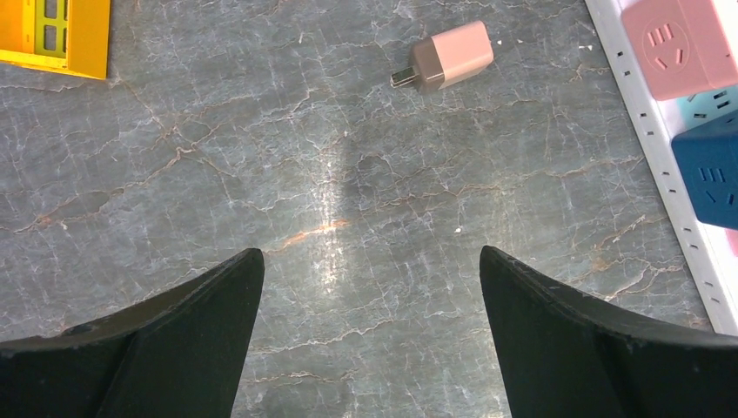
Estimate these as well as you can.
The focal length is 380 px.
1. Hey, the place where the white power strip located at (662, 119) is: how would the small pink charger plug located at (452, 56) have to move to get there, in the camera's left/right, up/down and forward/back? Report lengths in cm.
right by 13.2; down by 3.4; forward by 1.0
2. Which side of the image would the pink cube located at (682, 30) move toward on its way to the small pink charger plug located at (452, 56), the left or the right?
left
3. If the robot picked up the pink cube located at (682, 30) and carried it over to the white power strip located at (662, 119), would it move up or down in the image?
down
